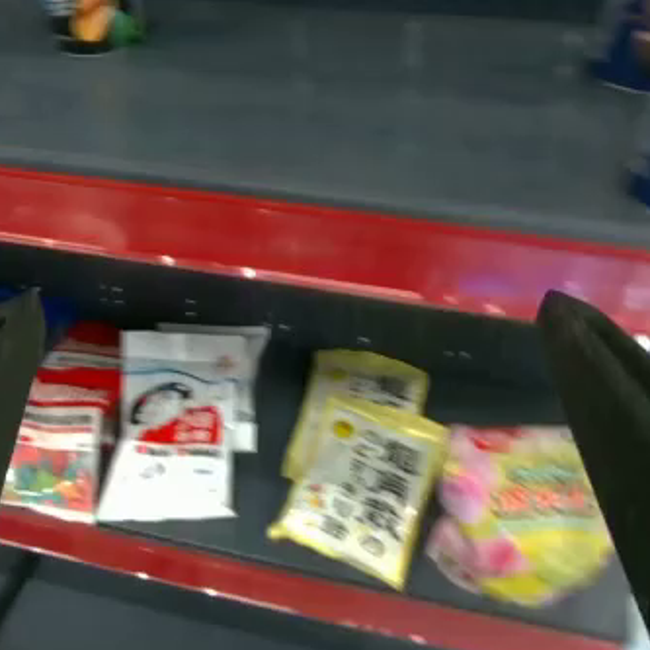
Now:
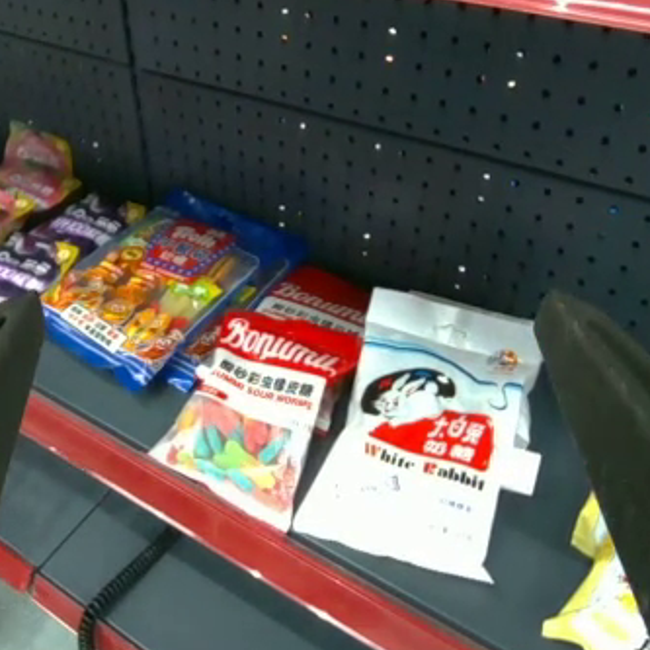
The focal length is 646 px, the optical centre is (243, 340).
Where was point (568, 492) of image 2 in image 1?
[277, 442]
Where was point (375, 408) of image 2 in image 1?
[137, 420]
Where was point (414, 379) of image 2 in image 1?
[162, 392]
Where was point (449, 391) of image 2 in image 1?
[187, 394]
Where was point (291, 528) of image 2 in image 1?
[97, 519]
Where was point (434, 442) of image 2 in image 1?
[182, 433]
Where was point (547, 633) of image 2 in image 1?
[271, 536]
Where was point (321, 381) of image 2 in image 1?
[96, 410]
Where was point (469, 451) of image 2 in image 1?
[206, 433]
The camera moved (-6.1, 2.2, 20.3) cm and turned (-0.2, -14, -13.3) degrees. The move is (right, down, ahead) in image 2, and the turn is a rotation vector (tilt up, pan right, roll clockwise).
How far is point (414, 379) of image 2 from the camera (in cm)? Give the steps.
In image 1: (162, 392)
Lens distortion: small
With the camera's turn undone = (162, 392) rotated by (0.2, 14, 13.3) degrees = (310, 388)
Shift in x = 310 − 414 = -104 px
Pixels from centre = 310 − 243 = 67 px
Depth = (focal length × move right − pixels from centre × move ahead) ÷ shift = (646 × (-6.1) − 67 × 20.3) ÷ (-104) = (-3940.6 − 1360.1) ÷ (-104) = -5300.7 ÷ (-104) = 51.0 cm
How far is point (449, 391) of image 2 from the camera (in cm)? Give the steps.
In image 1: (187, 394)
Lens distortion: small
With the camera's turn undone = (187, 394) rotated by (0.2, 14, 13.3) degrees = (334, 396)
Shift in x = 334 − 449 = -115 px
Pixels from centre = 334 − 243 = 91 px
Depth = (focal length × move right − pixels from centre × move ahead) ÷ shift = (646 × (-6.1) − 91 × 20.3) ÷ (-115) = (-3940.6 − 1847.3) ÷ (-115) = -5787.9 ÷ (-115) = 50.3 cm
